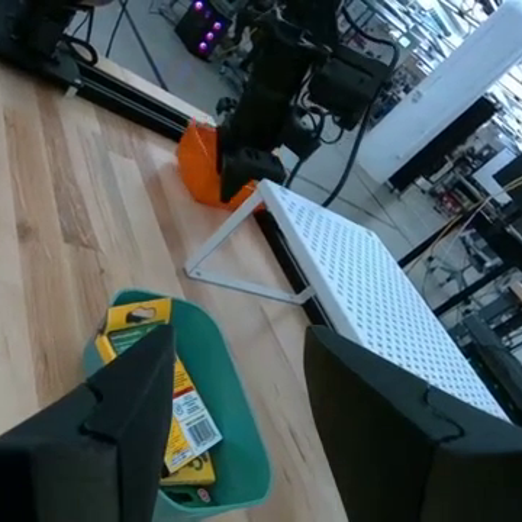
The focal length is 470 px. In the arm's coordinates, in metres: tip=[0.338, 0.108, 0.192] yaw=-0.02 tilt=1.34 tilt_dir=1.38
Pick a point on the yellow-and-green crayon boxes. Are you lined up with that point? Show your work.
Yellow-and-green crayon boxes: pixel (195, 424)
Where the gripper would land if lowered vertically: below the picture
Error right in the picture ≈ 0.112 m
Error up in the picture ≈ 0.121 m
Picture right, in the arm's axes = (cos(yaw), sin(yaw)) = (cos(-0.02), sin(-0.02)) = (1.000, -0.020)
Picture up, in the arm's axes = (-sin(yaw), cos(yaw)) = (0.020, 1.000)
Move = error right × picture right + error up × picture up = 0.112 × (1.000, -0.020) + 0.121 × (0.020, 1.000) = (0.114, 0.119) m
New position = tip + move = (0.338, 0.108) + (0.114, 0.119) = (0.452, 0.227) m
Distance to move = √(0.114² + 0.119²) = 0.165 m
Lined up (within 0.02 m)? 0.165 ≥ 0.02, so no
